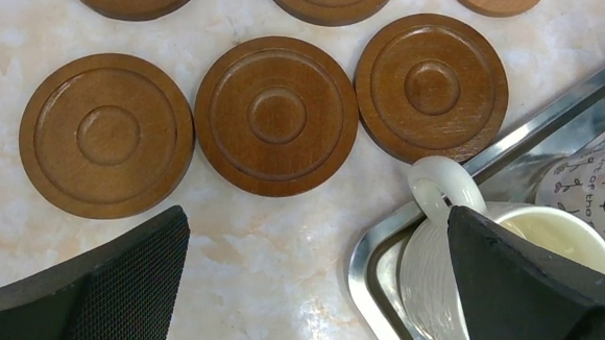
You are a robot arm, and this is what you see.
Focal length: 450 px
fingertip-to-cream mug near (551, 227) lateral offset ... 12.5 centimetres right.
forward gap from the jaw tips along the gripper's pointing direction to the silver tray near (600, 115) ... 15.8 centimetres.
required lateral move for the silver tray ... Right.
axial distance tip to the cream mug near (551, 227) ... 4.6 centimetres.
